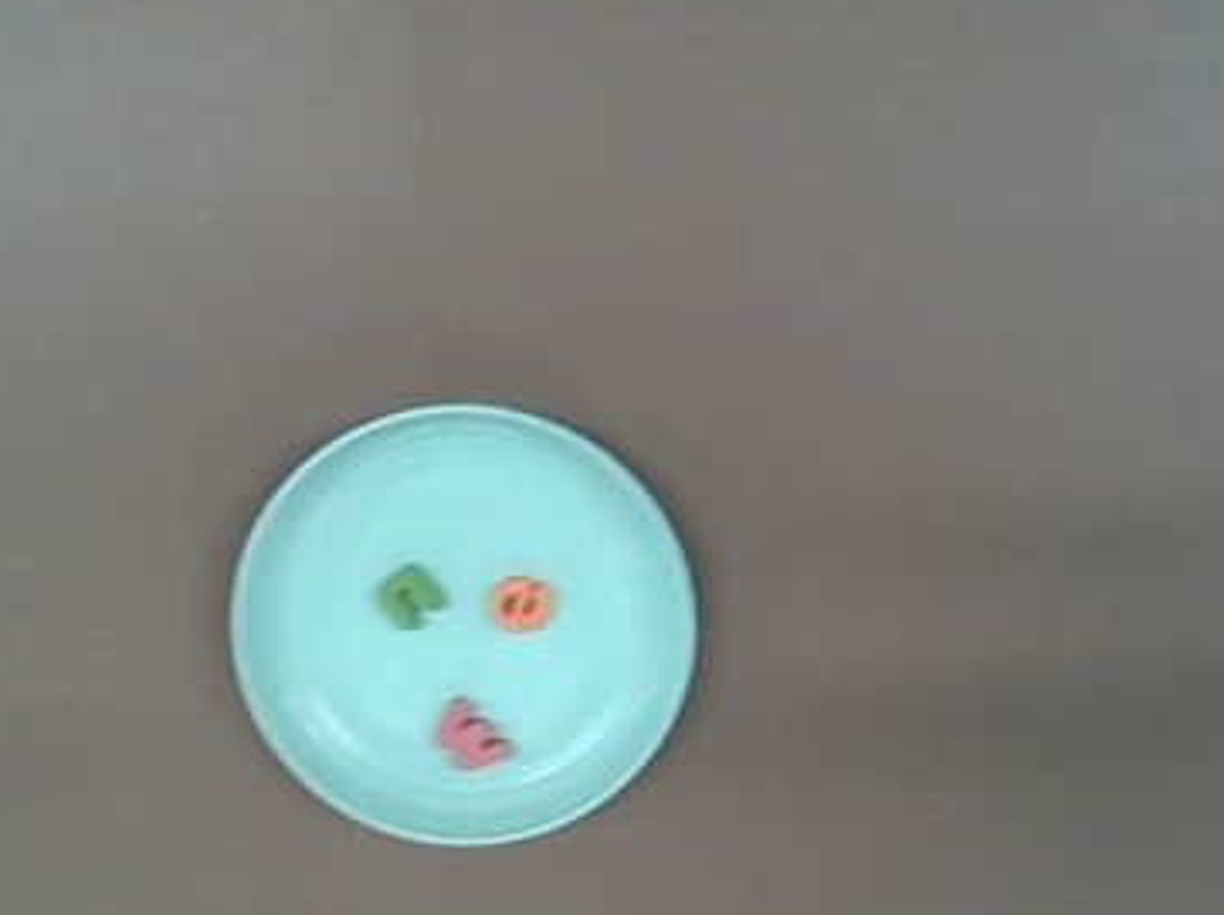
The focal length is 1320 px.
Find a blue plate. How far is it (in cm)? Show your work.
Location: (411, 682)
Opposite edges: (232, 625), (696, 625)
Apparent size = 696 - 232 = 464 px
Actual size ≈ 20.2 cm
Distance from the camera = focal length * actual size / apparent size = 1320 * 20.2 / 464 = 57.5 cm
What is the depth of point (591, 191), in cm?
55.2
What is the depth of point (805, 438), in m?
0.572
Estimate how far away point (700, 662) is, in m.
0.596
